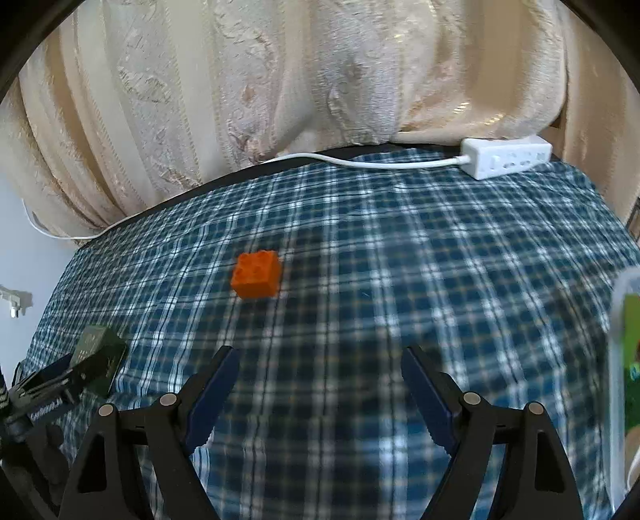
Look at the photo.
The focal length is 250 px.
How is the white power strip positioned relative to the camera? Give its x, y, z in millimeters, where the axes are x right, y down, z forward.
[227, -153, 211]
